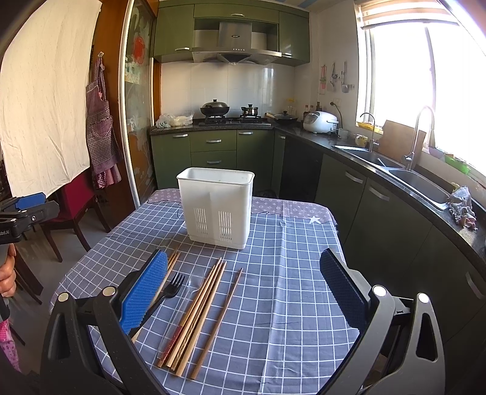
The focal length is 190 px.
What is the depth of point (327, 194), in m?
1.078
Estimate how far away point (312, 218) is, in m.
0.505
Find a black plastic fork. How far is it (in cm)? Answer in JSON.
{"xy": [172, 290], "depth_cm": 29.3}
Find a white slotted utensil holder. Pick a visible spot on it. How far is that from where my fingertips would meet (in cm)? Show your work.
Where the fingertips would meet: at (243, 252), depth ≈ 12.9 cm
White slotted utensil holder: at (219, 205), depth ≈ 34.8 cm
Ahead = object depth − fingertip depth = 34.8 − 12.9 = 21.9 cm
Right of the fingertips ≈ -4.2 cm
Down from the fingertips ≈ -2.7 cm
Total distance = √(ahead² + right² + down²) = √(21.9² + (-4.2)² + (-2.7)²) = 22.5 cm
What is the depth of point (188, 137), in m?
1.718
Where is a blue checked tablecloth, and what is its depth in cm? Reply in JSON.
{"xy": [289, 273], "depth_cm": 33.7}
